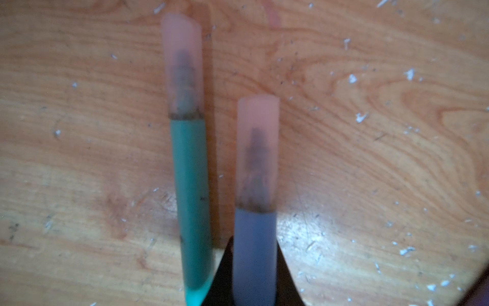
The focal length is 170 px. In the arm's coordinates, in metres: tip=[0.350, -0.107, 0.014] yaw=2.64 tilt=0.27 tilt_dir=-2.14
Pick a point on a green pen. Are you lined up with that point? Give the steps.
Green pen: at (191, 218)
Where the gripper would land: (247, 241)
Offset right in the image ≈ -0.026 m
Offset up in the image ≈ 0.022 m
Image right, in the arm's axes = (cos(yaw), sin(yaw)) = (cos(2.64), sin(2.64)) = (-0.877, 0.481)
Image up, in the arm's axes = (-sin(yaw), cos(yaw)) = (-0.481, -0.877)
Move = offset right × image right + offset up × image up = -0.026 × (-0.877, 0.481) + 0.022 × (-0.481, -0.877) = (0.012, -0.032) m
Target = tip + move = (0.350, -0.107) + (0.012, -0.032) = (0.362, -0.139) m
Distance to move = √(0.012² + (-0.032)²) = 0.034 m
Lined up (within 0.02 m)? 0.034 ≥ 0.02, so no
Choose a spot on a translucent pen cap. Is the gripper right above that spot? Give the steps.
Translucent pen cap: at (189, 69)
Where the gripper would land: (247, 241)
Offset right in the image ≈ -0.023 m
Offset up in the image ≈ 0.084 m
Image right, in the arm's axes = (cos(yaw), sin(yaw)) = (cos(2.64), sin(2.64)) = (-0.877, 0.481)
Image up, in the arm's axes = (-sin(yaw), cos(yaw)) = (-0.481, -0.877)
Move = offset right × image right + offset up × image up = -0.023 × (-0.877, 0.481) + 0.084 × (-0.481, -0.877) = (-0.020, -0.085) m
Target = tip + move = (0.350, -0.107) + (-0.020, -0.085) = (0.330, -0.192) m
Distance to move = √((-0.020)² + (-0.085)²) = 0.087 m
Lined up (within 0.02 m)? 0.087 ≥ 0.02, so no
